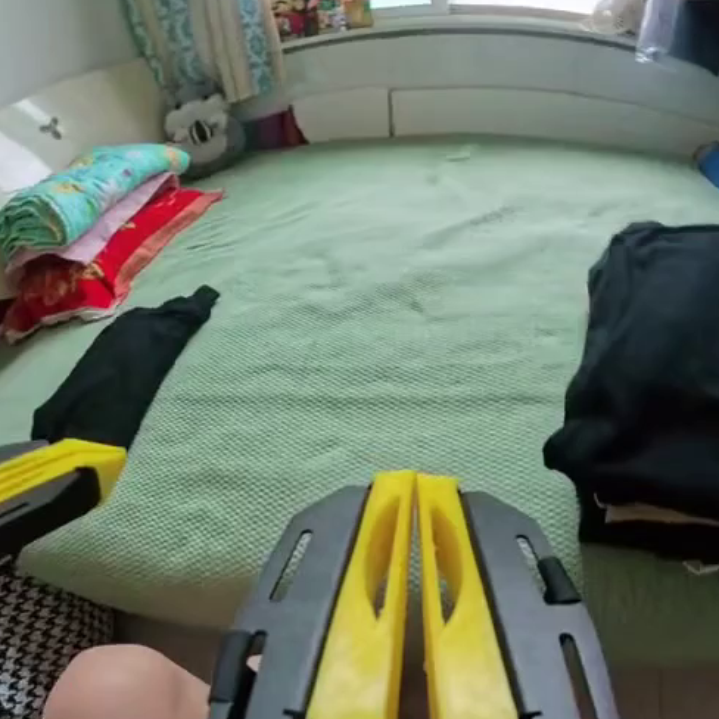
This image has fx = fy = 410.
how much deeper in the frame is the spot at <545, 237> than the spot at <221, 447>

260 mm

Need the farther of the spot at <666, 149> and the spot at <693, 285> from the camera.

the spot at <666, 149>

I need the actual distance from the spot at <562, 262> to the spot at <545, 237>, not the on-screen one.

110 mm

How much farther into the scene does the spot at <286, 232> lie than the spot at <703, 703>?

554 mm

